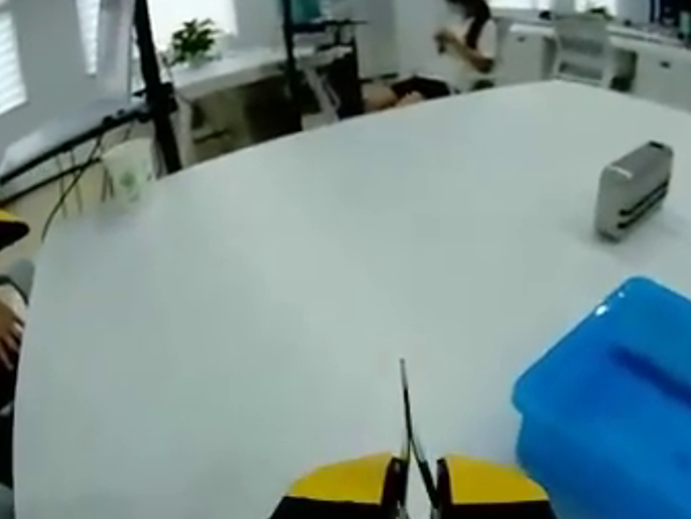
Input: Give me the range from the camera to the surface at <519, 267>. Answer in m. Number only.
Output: 0.319
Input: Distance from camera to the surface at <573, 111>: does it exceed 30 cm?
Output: Yes
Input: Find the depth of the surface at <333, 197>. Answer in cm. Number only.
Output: 46.9
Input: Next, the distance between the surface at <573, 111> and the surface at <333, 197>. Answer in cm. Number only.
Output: 51.6
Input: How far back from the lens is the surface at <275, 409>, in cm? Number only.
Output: 24.1
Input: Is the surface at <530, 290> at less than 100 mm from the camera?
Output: No
